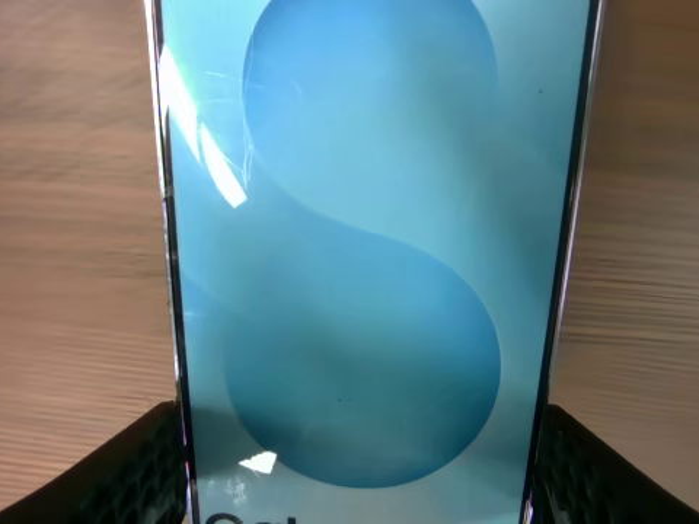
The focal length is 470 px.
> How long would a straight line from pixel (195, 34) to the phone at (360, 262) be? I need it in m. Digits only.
0.043
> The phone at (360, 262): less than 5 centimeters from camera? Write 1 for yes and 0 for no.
0
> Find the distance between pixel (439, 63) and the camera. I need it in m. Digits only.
0.071
